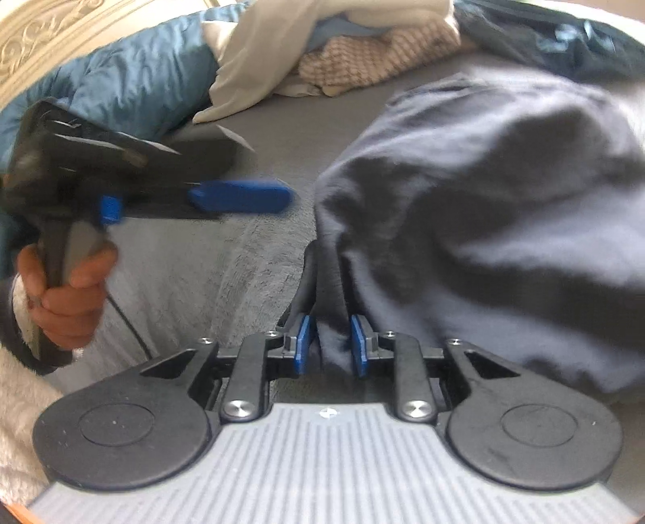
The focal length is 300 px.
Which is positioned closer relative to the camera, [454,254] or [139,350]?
[454,254]

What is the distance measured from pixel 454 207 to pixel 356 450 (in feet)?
0.46

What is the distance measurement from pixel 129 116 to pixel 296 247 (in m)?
0.56

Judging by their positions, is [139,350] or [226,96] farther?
[226,96]

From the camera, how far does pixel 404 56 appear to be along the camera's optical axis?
1.076 feet

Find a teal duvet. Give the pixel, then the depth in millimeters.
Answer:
(121,84), 474 millimeters

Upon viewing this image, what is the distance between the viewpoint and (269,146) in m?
0.37

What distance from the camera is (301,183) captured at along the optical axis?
0.952 feet

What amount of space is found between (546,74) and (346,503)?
0.44 m

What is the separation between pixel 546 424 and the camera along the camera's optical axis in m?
0.05

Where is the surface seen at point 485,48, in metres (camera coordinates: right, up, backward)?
(0.229, 0.305, -0.319)

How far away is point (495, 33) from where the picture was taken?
0.953 ft

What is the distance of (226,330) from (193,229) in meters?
0.15

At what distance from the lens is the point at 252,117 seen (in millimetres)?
460

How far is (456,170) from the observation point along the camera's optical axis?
0.16 m

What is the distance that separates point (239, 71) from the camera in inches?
17.09

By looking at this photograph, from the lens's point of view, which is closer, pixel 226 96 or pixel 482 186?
pixel 482 186

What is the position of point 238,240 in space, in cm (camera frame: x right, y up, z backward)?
(-8.5, 1.6, -27.7)
